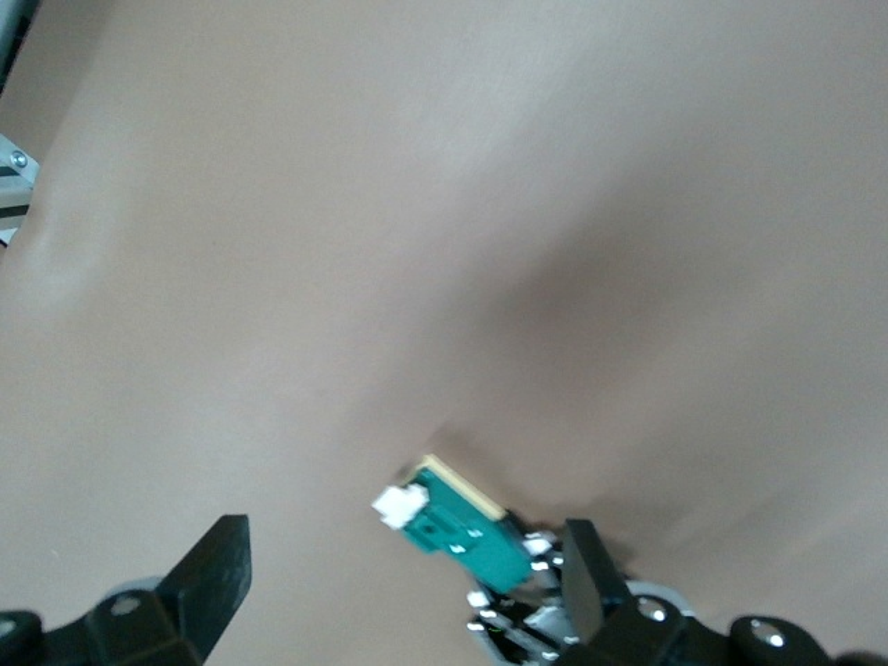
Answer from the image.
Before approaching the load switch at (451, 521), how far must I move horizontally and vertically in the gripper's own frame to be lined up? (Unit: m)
To center the load switch at (451, 521) on the tool axis, the gripper moves 0.016 m to the right and 0.101 m down.
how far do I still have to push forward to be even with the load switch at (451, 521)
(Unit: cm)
The load switch at (451, 521) lies ahead of the gripper tips, along the gripper axis, by 21.6 cm.
